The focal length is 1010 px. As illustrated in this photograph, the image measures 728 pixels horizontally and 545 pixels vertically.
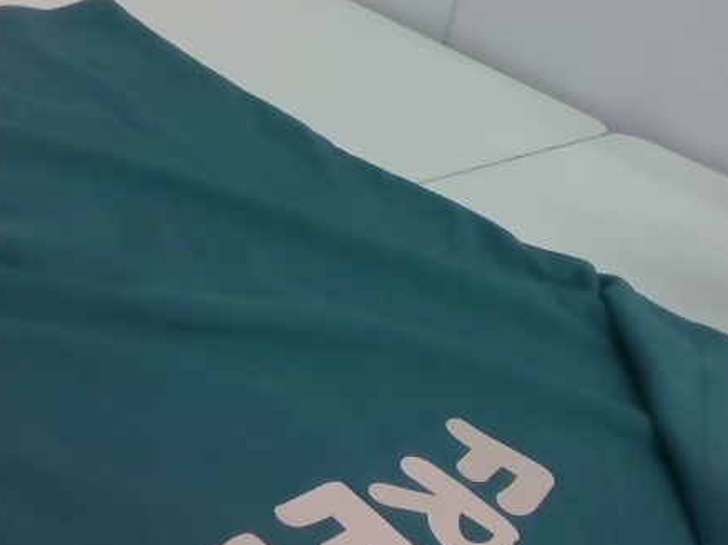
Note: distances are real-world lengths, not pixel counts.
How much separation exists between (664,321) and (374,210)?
0.528 feet

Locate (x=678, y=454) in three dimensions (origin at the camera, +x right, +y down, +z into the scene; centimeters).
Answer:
(12.5, 7.2, 40.6)

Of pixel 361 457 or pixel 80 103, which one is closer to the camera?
pixel 361 457

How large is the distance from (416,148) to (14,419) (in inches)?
15.09

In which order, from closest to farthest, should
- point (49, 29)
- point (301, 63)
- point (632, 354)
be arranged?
point (632, 354) → point (49, 29) → point (301, 63)

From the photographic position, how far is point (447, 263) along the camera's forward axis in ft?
1.661

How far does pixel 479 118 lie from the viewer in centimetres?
75.8

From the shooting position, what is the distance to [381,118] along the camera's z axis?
0.699 meters

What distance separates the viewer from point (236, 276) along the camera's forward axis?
449 millimetres

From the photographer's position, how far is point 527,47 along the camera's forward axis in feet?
2.893

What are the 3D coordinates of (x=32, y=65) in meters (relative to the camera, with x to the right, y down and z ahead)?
(-0.197, -0.123, 0.601)

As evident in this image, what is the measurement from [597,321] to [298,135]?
0.218m

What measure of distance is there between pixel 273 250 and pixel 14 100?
18.3 cm

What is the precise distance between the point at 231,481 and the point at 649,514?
0.515 feet

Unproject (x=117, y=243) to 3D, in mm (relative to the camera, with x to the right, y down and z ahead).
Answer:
(-109, -13, 448)

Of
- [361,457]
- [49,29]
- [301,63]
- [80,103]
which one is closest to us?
[361,457]

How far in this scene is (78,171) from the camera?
1.633 feet

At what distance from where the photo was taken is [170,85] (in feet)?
2.068

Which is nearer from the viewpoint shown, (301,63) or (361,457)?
(361,457)

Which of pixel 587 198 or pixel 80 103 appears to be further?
pixel 587 198

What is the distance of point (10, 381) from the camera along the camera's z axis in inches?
13.84

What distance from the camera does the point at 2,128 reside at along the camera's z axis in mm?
513

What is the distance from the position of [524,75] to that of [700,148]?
0.167 metres
